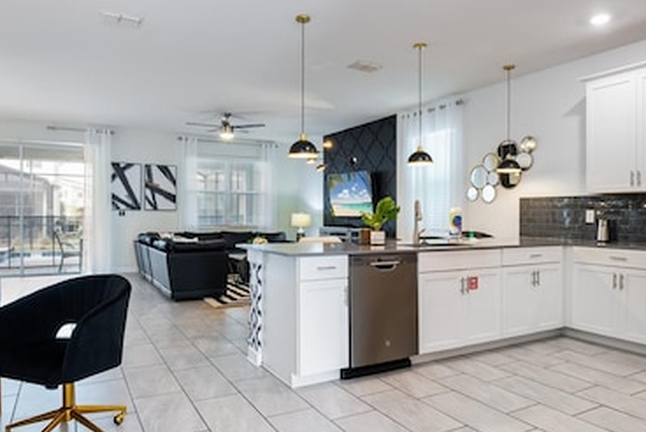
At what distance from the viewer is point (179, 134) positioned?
9.39 metres

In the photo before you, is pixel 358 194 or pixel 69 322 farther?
pixel 358 194

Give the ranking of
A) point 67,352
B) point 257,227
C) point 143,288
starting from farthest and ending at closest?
point 257,227, point 143,288, point 67,352

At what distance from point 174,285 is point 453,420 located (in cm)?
427

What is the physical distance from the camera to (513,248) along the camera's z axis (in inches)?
162

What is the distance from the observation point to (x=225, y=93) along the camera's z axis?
6305mm

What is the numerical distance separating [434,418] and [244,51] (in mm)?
3586

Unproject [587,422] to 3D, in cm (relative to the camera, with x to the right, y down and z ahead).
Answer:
(147, 114, 273)

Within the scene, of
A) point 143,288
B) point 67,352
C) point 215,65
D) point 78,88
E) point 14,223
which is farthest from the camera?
point 14,223

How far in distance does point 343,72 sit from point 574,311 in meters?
3.32

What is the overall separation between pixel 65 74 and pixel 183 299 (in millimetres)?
2984

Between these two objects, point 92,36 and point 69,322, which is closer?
point 69,322

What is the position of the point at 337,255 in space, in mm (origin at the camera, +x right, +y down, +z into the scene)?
(101, 270, 3358)

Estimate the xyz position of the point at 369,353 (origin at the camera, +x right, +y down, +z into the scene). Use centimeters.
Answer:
(33, 98, 348)

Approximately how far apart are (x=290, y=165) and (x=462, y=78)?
5.67 m

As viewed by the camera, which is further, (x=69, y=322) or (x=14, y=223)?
(x=14, y=223)

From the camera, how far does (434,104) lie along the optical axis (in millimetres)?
6654

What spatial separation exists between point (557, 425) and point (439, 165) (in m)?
4.28

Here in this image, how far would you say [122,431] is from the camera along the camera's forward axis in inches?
104

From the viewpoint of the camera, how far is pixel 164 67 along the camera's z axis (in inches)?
203

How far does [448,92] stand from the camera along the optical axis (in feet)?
20.4

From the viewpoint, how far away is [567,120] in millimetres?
4984

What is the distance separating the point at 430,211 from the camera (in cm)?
670
